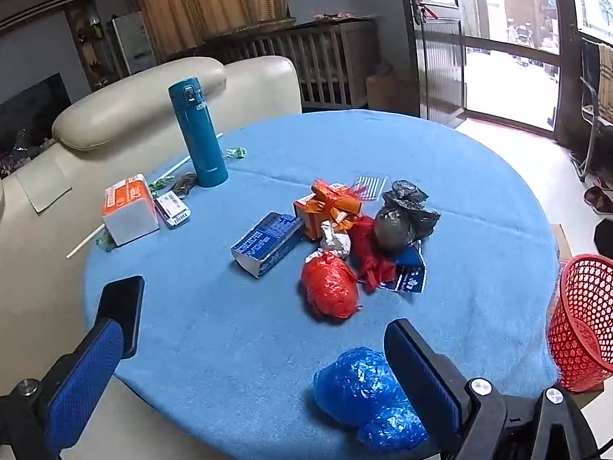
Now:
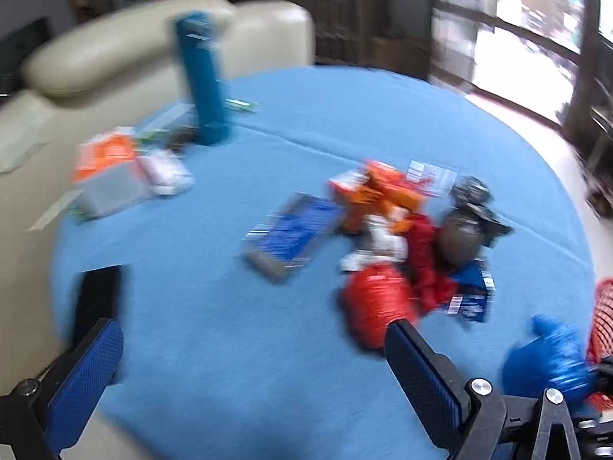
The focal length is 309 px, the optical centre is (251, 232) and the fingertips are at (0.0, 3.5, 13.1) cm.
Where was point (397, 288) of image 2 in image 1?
[339, 271]
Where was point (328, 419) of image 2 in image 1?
[293, 374]
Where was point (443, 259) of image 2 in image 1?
[379, 247]
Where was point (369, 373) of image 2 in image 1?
[324, 337]
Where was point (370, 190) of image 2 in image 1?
[317, 202]
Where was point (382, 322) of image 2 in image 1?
[326, 294]
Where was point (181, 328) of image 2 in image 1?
[180, 316]
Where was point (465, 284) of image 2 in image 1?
[404, 265]
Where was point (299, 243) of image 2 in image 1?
[266, 246]
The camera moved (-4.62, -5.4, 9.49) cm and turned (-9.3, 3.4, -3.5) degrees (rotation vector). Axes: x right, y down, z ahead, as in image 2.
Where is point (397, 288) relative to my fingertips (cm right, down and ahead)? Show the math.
Match in image 1: (339, 271)
Lens distortion: too large to triangulate
Estimated depth ≈ 23.3 cm
Right of the camera ≈ 12.1 cm
Down from the camera ≈ 4.6 cm
From the fingertips = (right, down, depth) - fingertips = (12.1, 4.6, 23.3) - (0.0, 3.5, 13.1) = (12.1, 1.1, 10.2) cm
Between the fingers? no
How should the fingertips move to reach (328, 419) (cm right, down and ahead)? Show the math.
Match in image 1: (293, 374)
Lens distortion: too large to triangulate
Estimated depth ≈ 20.3 cm
Right of the camera ≈ 6.0 cm
Down from the camera ≈ 14.5 cm
From the fingertips = (right, down, depth) - fingertips = (6.0, 14.5, 20.3) - (0.0, 3.5, 13.1) = (6.0, 11.0, 7.2) cm
Between the fingers? no
